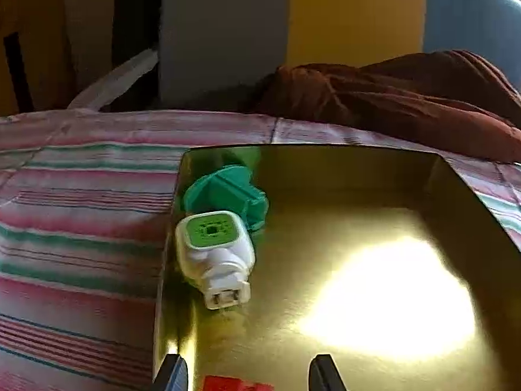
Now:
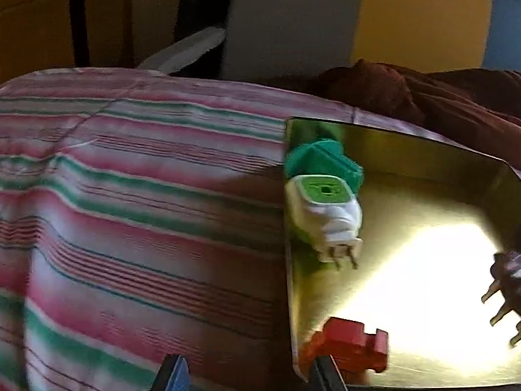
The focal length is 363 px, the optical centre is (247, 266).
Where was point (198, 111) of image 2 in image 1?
[116, 150]
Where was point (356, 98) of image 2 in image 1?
[282, 107]
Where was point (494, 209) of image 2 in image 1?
[430, 210]
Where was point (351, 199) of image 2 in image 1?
[240, 236]
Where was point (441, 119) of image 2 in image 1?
[377, 116]
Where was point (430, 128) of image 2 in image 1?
[365, 128]
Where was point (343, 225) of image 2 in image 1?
[228, 269]
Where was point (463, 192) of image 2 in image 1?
[399, 195]
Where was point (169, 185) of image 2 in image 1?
[80, 238]
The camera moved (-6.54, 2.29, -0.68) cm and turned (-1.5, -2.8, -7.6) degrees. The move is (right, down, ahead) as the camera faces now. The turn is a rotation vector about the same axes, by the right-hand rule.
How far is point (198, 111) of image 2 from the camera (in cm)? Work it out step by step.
In image 1: (116, 150)
Lens distortion: too large to triangulate
Estimated depth ≈ 45.5 cm
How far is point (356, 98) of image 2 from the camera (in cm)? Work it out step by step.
In image 1: (282, 107)
Lens distortion: too large to triangulate
Estimated depth ≈ 50.6 cm
